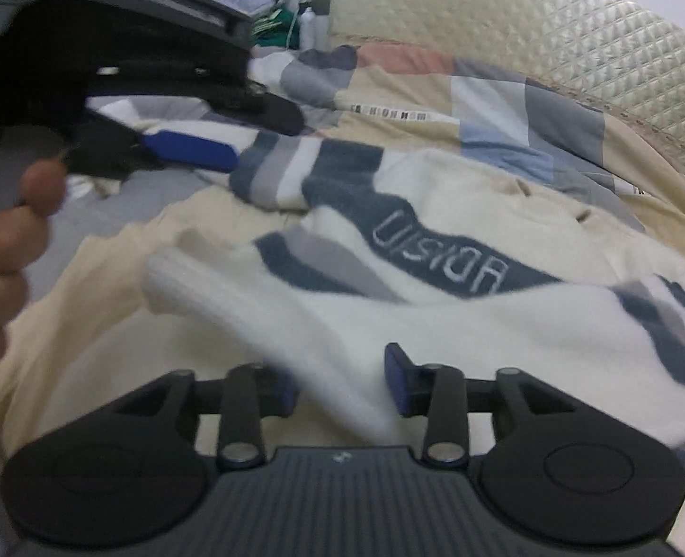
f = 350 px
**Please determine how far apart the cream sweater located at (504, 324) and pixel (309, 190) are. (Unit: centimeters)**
23.6 centimeters

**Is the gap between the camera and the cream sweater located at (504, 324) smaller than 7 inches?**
no

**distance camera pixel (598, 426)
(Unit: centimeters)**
About 5.3 centimeters.

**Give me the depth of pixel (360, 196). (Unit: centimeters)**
Approximately 36.6 centimeters.

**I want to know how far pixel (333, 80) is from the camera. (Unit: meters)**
It's about 0.701 meters away.

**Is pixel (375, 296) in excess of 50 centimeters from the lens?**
no

